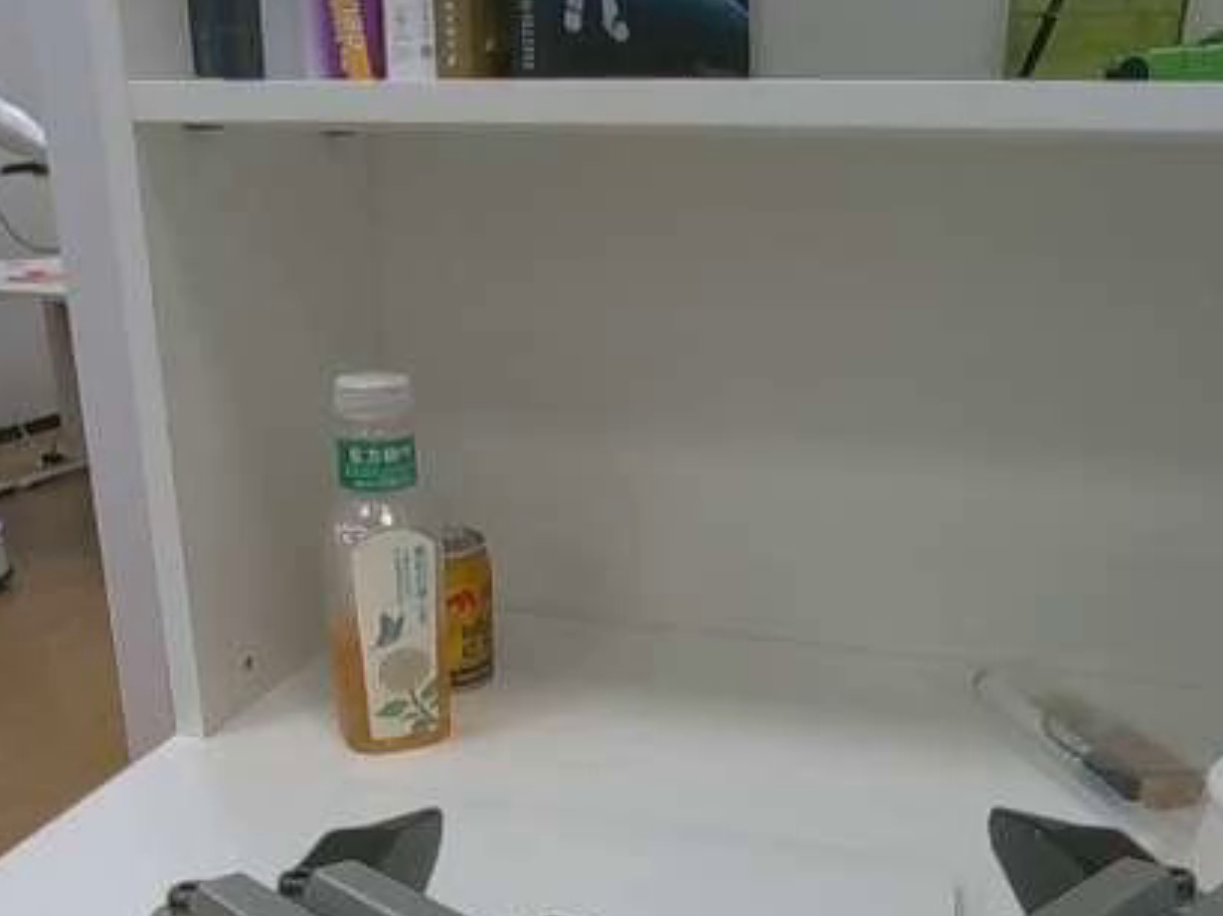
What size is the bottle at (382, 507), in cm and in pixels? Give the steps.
True size ≈ 20.3 cm
Edges: (377, 375), (394, 751)
Apparent size = √((394 - 377)² + (751 - 375)²) = 376 px
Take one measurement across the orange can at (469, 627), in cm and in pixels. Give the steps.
True size ≈ 9.7 cm
Edges: (467, 529), (471, 687)
Apparent size = √((471 - 467)² + (687 - 529)²) = 158 px
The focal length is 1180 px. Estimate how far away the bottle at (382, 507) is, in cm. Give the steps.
Distance from the camera = focal length × true size / apparent size = 1180 × 20.3 / 376 = 63.7 cm
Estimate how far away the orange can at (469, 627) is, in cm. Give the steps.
Distance from the camera = focal length × true size / apparent size = 1180 × 9.7 / 158 = 72.4 cm
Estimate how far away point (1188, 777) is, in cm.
60.4
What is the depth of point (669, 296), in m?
0.752
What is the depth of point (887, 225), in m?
0.706
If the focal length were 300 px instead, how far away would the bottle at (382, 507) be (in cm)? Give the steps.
Distance from the camera = focal length × true size / apparent size = 300 × 20.3 / 376 = 16.2 cm
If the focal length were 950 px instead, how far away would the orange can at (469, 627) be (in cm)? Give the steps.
Distance from the camera = focal length × true size / apparent size = 950 × 9.7 / 158 = 58.3 cm
